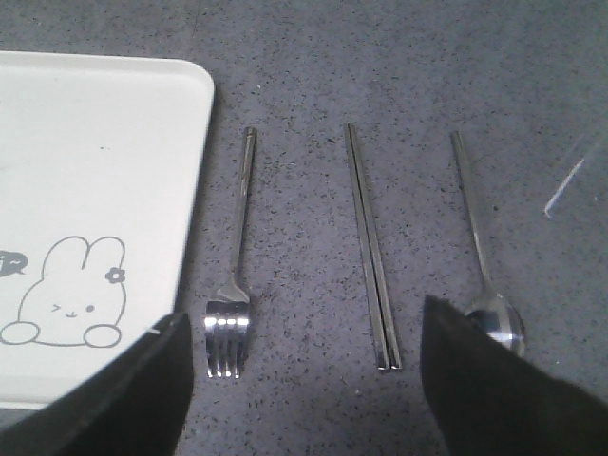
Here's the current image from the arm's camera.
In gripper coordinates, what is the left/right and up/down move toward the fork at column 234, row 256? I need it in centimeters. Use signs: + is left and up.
(4.7, -5.7)
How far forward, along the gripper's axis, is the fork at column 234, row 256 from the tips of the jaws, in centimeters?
17.1
